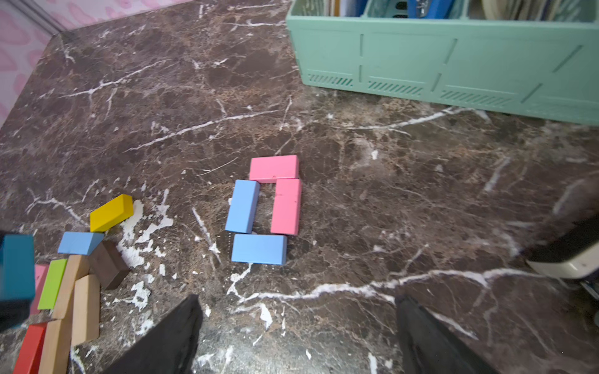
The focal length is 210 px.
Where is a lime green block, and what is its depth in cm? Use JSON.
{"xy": [48, 296], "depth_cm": 28.7}
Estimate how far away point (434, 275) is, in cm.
20.2
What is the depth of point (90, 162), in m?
0.37
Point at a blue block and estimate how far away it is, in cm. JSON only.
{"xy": [254, 248], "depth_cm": 23.6}
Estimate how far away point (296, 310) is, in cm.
22.2
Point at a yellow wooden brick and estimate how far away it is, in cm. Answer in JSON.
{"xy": [115, 211], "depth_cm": 30.4}
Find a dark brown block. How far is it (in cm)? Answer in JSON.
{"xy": [111, 269], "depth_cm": 27.6}
